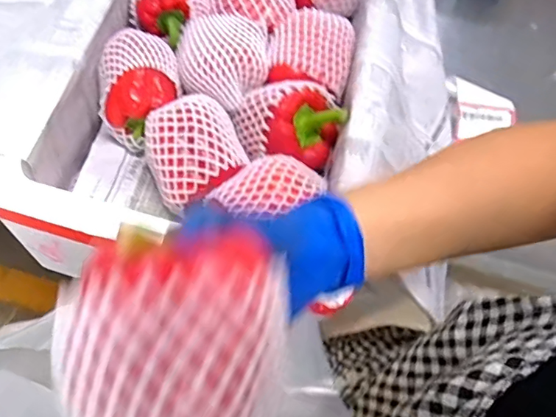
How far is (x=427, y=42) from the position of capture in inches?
20.61

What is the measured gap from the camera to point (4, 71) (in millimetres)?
399

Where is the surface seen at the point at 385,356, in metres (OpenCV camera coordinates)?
(0.101, 0.145, 0.519)

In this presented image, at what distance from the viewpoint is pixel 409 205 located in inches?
12.86

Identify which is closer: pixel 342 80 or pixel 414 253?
pixel 414 253

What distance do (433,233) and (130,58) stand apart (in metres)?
0.303

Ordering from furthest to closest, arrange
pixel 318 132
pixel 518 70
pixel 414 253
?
pixel 518 70 > pixel 318 132 > pixel 414 253

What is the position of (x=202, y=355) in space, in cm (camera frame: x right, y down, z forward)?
(-2.8, 5.4, 18.0)

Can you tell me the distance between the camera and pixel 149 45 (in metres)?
0.462

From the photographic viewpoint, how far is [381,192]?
0.330 meters

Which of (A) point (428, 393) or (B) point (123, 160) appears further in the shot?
(B) point (123, 160)

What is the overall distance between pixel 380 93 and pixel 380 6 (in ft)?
0.337

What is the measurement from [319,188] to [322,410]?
0.166m

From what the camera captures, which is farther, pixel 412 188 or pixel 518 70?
pixel 518 70

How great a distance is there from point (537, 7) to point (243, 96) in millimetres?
540

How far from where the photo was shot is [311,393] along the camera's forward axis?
1.174ft

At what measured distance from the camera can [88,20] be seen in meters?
0.424

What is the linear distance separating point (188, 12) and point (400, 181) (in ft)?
0.973

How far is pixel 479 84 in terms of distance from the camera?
0.700 meters

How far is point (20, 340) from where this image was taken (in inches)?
9.21

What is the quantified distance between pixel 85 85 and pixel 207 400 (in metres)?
0.368

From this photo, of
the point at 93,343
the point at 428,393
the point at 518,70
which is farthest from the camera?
the point at 518,70

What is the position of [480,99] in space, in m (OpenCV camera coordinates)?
(0.256, -0.145, 0.687)
